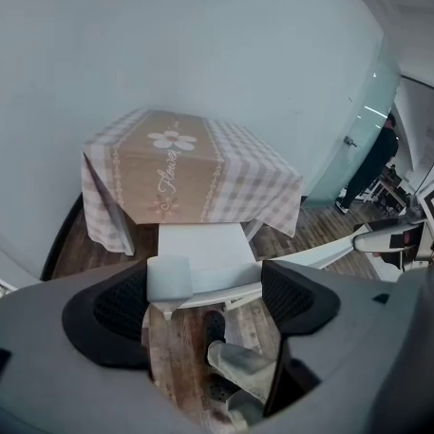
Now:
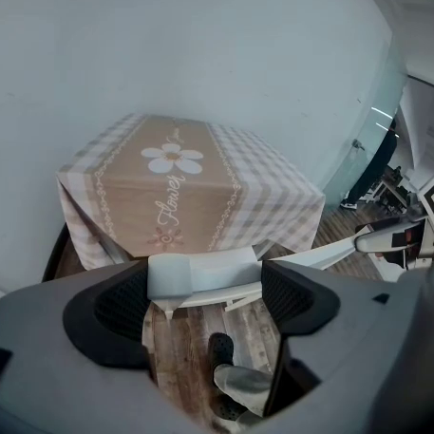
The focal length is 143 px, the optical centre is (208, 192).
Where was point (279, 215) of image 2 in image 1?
[261, 190]
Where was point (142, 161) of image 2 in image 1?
[149, 141]
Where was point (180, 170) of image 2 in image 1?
[178, 147]
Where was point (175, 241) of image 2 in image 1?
[172, 209]
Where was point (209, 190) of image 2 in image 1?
[198, 161]
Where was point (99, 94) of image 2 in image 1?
[109, 91]
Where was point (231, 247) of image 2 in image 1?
[220, 220]
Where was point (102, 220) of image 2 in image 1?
[113, 187]
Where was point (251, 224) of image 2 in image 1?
[235, 197]
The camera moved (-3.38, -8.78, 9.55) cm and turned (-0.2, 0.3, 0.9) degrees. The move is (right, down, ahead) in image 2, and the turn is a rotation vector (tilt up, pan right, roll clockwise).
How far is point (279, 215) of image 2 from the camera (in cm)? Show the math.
Same point in image 1: (261, 190)
Lens distortion: too large to triangulate
Depth by eye: about 44.5 cm
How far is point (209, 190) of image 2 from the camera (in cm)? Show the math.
Same point in image 1: (198, 161)
Lens distortion: small
With the camera's turn undone = (198, 161) rotated by (0.2, -0.3, -0.9) degrees = (197, 161)
Shift in y = 161 - 190 = -29 px
Pixels from centre = 161 - 192 = -31 px
Depth = (focal length * move down - pixels from centre * move ahead) / shift = (143 * (-8.78) - (-31) * 9.55) / (-29) = (-1255.54 - (-296.05)) / (-29) = -959.49 / (-29) = 33.1 cm
